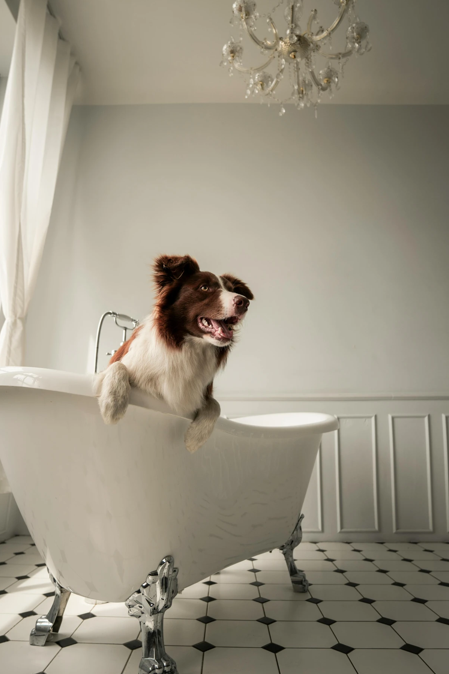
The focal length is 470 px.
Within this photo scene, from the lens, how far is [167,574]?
146 centimetres

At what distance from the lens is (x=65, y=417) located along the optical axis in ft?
4.30

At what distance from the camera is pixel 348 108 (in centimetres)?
374

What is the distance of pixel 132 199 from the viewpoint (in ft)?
11.8

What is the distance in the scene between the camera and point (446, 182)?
362 centimetres

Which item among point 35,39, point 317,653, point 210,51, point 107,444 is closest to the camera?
point 107,444

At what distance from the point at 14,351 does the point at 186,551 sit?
5.25ft

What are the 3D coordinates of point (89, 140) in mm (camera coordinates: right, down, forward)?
(-1062, -1543, 3691)

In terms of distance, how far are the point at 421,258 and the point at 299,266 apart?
91 cm

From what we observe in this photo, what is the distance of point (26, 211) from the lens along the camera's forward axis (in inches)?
110

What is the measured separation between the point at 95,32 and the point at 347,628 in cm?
363

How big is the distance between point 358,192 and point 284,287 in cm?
96

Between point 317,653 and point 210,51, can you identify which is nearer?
point 317,653

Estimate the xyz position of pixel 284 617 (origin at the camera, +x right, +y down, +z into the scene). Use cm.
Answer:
(23, 111, 189)

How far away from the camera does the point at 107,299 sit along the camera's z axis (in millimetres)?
3446

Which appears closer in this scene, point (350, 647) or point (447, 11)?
point (350, 647)

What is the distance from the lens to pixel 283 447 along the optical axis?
1978 mm

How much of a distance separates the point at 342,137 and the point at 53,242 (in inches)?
93.2

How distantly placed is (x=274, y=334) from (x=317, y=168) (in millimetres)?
1348

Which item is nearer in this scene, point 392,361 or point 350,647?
point 350,647

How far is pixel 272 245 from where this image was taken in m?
3.52

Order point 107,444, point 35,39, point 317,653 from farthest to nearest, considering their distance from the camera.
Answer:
1. point 35,39
2. point 317,653
3. point 107,444

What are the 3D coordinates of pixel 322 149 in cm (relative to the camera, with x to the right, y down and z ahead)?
(76, -146, 367)
